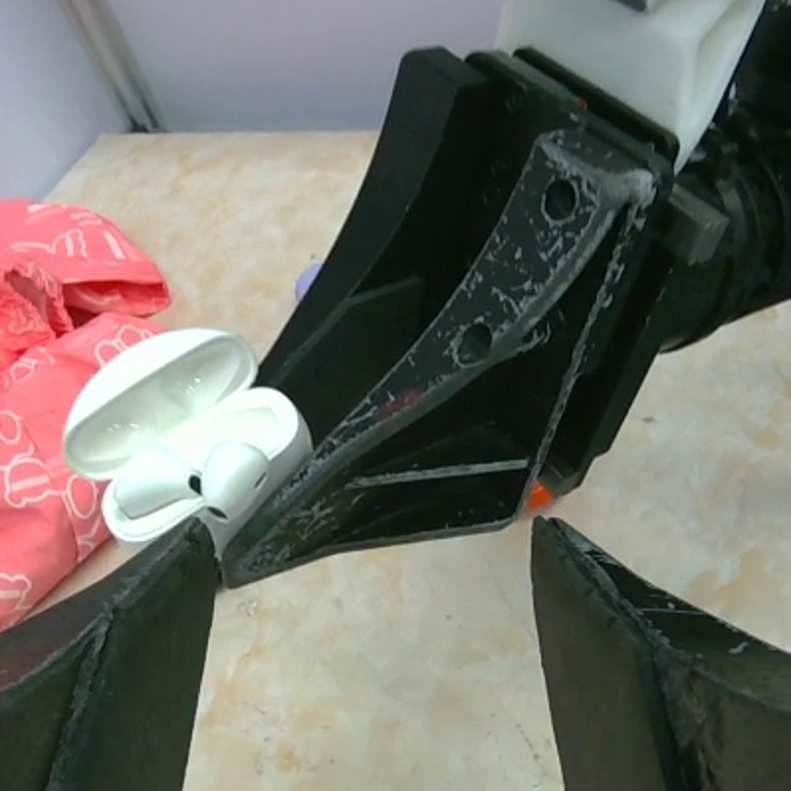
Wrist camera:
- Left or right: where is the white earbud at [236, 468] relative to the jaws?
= left
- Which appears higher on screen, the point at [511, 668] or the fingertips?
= the fingertips
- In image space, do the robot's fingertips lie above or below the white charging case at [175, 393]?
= below
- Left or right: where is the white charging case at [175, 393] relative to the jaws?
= left
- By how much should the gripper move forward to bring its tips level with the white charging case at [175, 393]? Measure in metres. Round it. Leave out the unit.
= 0.04
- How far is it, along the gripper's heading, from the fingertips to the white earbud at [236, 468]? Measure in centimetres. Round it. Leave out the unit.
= 2
